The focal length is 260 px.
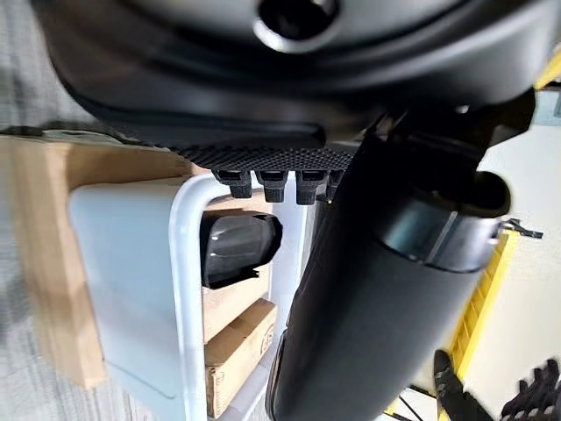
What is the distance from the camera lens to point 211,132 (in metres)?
0.060

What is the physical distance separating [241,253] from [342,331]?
0.473 meters

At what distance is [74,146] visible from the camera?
0.436 meters

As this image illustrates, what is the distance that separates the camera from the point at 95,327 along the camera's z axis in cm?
49.7

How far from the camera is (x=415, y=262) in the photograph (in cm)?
5.1

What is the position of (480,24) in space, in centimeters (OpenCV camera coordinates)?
(2.6, -2.7, 3.6)

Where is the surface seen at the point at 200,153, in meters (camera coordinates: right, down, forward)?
(-0.029, -0.021, 0.082)

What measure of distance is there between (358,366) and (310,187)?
0.337 feet

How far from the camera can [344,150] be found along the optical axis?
79mm

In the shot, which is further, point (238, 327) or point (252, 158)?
point (238, 327)

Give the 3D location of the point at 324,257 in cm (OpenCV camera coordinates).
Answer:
(0.7, 0.8, 6.1)

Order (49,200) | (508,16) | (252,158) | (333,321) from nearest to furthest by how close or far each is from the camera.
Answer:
(508,16) < (333,321) < (252,158) < (49,200)

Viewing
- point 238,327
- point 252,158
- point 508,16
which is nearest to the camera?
point 508,16

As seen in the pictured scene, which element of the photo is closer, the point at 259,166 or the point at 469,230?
the point at 469,230

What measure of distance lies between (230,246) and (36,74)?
0.498 metres

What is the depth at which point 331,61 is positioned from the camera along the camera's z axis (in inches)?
1.74

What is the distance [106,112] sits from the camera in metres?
0.056

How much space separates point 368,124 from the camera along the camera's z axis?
5.6 centimetres

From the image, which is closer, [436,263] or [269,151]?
[436,263]

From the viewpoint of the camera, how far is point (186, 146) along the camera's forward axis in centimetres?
7.2

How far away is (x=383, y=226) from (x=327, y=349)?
0.034 m

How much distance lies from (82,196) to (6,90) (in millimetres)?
289
